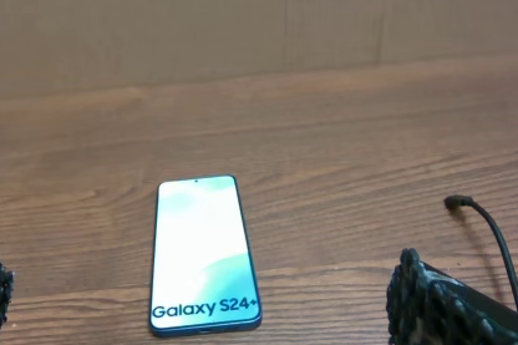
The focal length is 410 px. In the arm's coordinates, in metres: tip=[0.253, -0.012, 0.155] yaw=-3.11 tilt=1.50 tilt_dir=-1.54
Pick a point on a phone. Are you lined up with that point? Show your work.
Phone: at (204, 288)
Where the gripper would land if it went straight down: below the image
Offset right in the image ≈ -0.008 m
Offset up in the image ≈ 0.124 m
Image right, in the arm's axes = (cos(yaw), sin(yaw)) = (cos(-3.11), sin(-3.11)) = (-1.000, -0.032)
Image up, in the arm's axes = (-sin(yaw), cos(yaw)) = (0.032, -1.000)
Move = offset right · image right + offset up · image up = -0.008 · (-1.000, -0.032) + 0.124 · (0.032, -1.000) = (0.012, -0.124) m
Goal = tip + move = (0.253, -0.012) + (0.012, -0.124) = (0.265, -0.136) m
Length of the move = √(0.012² + (-0.124)²) = 0.125 m
Lined up (within 0.02 m)? 0.125 ≥ 0.02, so no
